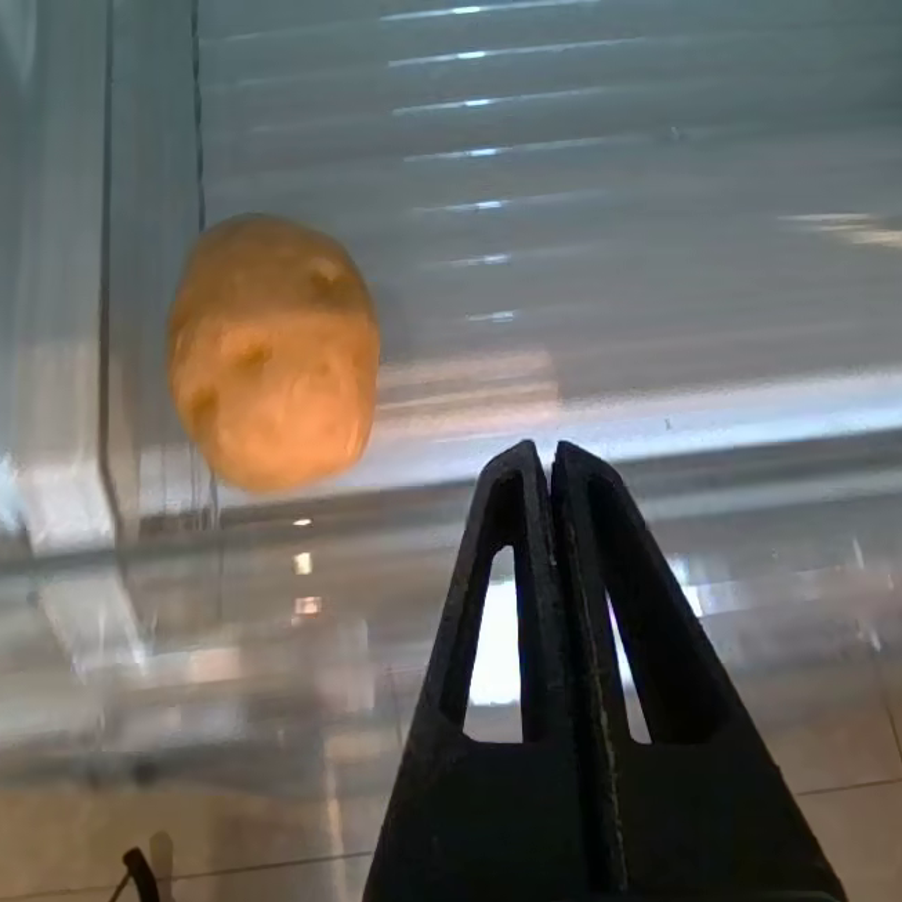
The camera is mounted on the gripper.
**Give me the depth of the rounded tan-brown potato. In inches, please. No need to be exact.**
10 in

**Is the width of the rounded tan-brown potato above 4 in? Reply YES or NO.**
NO

